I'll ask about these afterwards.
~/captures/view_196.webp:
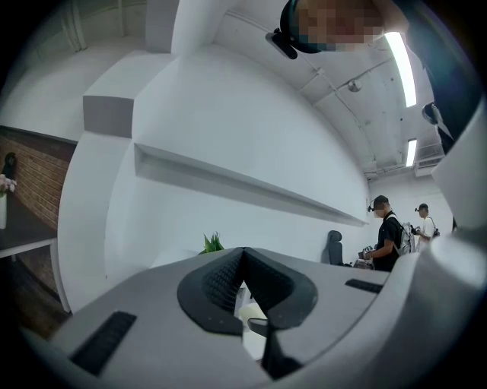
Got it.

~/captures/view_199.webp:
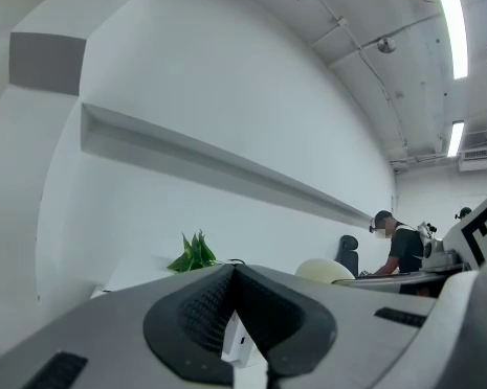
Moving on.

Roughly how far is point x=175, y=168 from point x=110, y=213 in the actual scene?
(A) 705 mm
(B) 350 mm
B
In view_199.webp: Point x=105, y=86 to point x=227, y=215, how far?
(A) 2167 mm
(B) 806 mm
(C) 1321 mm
B
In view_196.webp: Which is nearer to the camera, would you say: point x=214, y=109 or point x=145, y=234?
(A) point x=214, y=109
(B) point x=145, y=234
B
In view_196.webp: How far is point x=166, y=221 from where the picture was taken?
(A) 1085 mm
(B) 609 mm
B
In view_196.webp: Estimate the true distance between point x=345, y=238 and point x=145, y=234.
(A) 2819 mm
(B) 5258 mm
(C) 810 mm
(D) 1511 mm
A
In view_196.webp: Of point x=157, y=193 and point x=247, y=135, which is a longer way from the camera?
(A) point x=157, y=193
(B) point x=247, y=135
B
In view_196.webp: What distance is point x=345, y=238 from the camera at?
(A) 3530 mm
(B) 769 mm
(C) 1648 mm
C
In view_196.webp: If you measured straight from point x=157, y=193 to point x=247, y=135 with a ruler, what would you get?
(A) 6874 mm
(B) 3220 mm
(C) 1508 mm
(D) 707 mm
D
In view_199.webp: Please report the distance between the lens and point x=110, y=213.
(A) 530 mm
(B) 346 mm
A
